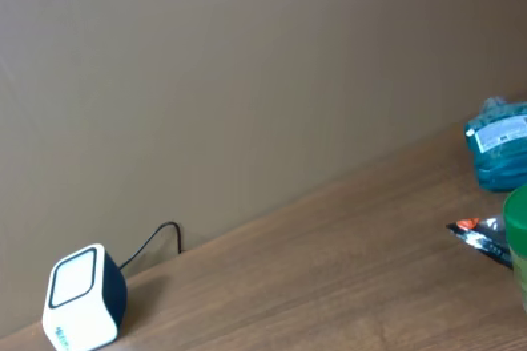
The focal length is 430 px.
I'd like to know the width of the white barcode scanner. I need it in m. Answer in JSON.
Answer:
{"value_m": 0.115}
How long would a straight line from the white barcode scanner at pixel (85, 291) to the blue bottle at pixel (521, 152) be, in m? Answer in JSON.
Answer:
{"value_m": 0.488}
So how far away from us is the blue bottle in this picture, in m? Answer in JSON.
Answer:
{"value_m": 0.403}
